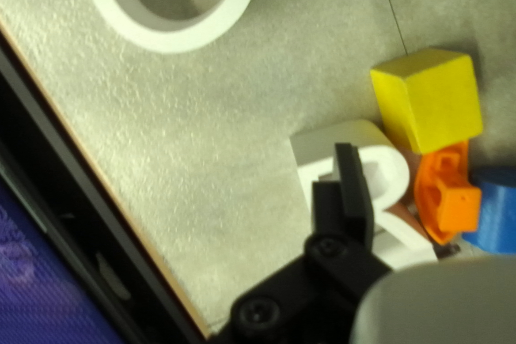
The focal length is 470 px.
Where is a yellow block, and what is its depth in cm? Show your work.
Location: (424, 82)
Edges: (381, 112), (476, 87)
Apparent size = sqrt((476 - 381)^2 + (112 - 87)^2) = 98 px
Actual size: about 4.7 cm
Depth = focal length * actual size / apparent size = 470 * 4.7 / 98 = 22.5 cm
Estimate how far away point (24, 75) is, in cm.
22.6
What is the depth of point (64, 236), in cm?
23.8
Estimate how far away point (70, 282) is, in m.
0.25
